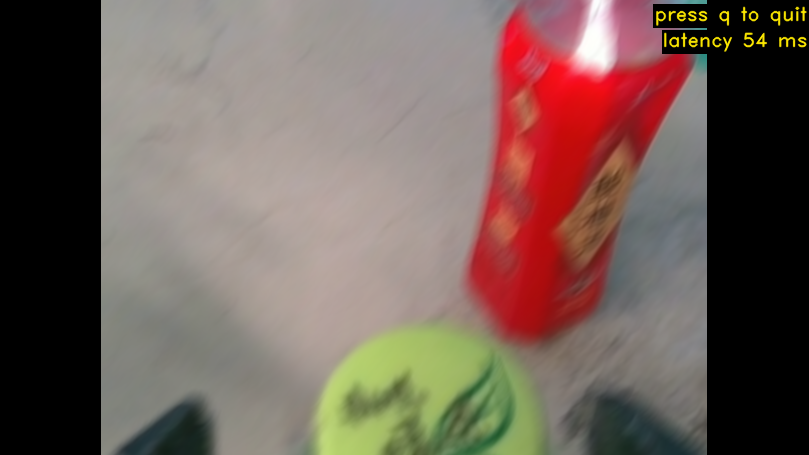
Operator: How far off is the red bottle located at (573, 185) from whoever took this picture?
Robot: 0.250 meters
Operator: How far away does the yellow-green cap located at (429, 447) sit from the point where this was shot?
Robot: 0.080 meters
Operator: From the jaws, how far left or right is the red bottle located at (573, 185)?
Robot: 0.067 meters right
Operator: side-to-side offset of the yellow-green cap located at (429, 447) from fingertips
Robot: 0.003 meters right
